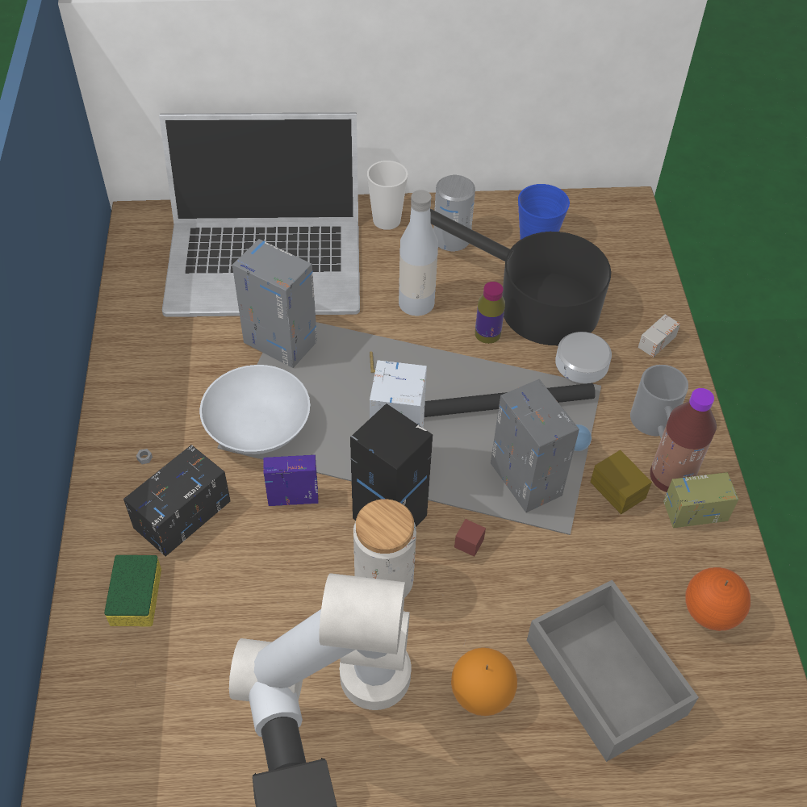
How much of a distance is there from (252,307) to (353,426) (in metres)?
0.24

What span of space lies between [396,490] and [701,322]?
1.91 metres

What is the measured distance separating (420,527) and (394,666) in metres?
0.29

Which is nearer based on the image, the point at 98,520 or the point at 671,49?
the point at 98,520

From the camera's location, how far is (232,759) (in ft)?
4.25

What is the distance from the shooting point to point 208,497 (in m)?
1.47

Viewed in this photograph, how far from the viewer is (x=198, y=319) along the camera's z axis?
1.74 meters

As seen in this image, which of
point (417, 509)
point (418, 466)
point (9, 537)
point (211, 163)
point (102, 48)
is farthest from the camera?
point (211, 163)

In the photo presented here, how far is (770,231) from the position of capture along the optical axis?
326.5cm

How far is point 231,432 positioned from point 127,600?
1.035 ft

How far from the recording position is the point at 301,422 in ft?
5.16

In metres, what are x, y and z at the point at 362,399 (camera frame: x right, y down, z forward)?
(-0.063, -0.006, 1.640)

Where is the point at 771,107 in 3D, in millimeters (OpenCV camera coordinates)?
(1270, -1020, 3649)

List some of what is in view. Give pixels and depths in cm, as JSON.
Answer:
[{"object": "bin", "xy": [610, 669], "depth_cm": 137.5}]

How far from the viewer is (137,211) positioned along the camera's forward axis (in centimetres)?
189.7

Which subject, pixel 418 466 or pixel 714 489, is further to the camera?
pixel 714 489

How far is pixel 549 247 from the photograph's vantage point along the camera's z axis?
1.77 m

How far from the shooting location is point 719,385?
9.455ft
